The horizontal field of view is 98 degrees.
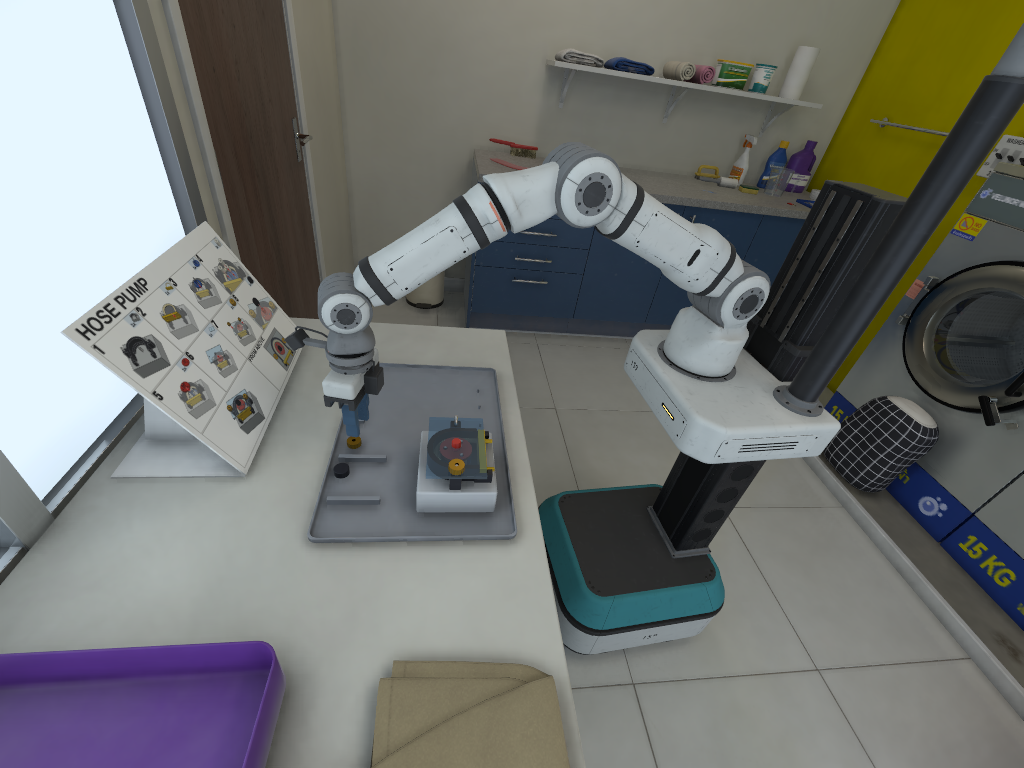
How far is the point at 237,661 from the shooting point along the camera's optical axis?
0.49 metres

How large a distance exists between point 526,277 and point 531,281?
48 mm

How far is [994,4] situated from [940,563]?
2430 millimetres

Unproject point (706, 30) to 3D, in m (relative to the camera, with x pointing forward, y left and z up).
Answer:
(2.365, -1.037, 1.885)

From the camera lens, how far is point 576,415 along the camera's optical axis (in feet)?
7.19

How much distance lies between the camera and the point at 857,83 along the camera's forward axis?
102.18 inches

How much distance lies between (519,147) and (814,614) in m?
2.56

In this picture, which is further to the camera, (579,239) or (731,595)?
(579,239)

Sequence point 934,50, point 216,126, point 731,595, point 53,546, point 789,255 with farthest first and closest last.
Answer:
point 934,50, point 731,595, point 216,126, point 789,255, point 53,546

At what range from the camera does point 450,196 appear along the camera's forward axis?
2.73 meters

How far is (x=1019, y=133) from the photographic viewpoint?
1.86m

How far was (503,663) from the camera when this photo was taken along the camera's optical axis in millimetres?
535

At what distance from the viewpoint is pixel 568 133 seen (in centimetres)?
259.3

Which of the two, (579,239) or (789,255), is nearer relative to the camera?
(789,255)

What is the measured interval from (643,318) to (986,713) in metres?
2.07

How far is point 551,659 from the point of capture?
56.1 centimetres

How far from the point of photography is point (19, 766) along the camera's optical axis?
0.42m

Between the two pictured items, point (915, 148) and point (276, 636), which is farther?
point (915, 148)

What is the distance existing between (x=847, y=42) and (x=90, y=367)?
3615mm

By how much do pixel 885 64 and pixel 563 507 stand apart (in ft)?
10.02

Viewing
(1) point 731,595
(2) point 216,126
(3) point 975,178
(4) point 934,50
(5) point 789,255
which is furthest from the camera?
(4) point 934,50

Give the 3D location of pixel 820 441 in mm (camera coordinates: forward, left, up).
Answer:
(841, -585, -109)

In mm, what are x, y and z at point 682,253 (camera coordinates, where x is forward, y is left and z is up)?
(720, -277, 212)
